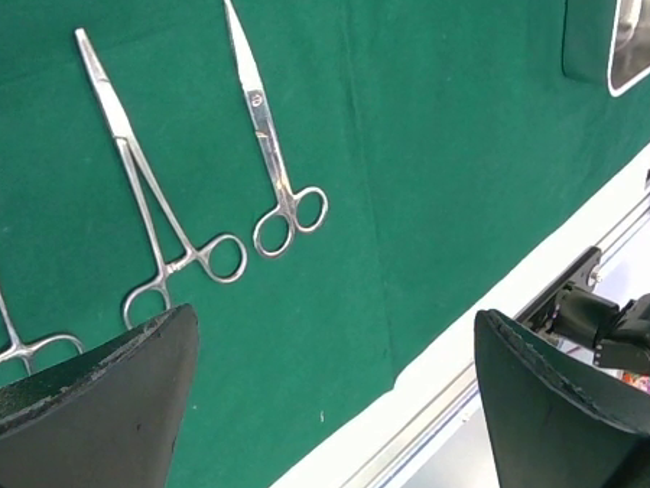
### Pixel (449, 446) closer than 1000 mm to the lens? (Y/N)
Y

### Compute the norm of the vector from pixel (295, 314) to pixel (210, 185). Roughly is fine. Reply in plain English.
The vector from pixel (295, 314) to pixel (210, 185) has a length of 108 mm.

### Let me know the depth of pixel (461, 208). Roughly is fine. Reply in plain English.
Pixel (461, 208) appears at a camera distance of 438 mm.

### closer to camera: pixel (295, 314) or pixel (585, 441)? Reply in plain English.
Measured from the camera, the closer of pixel (295, 314) and pixel (585, 441) is pixel (585, 441).

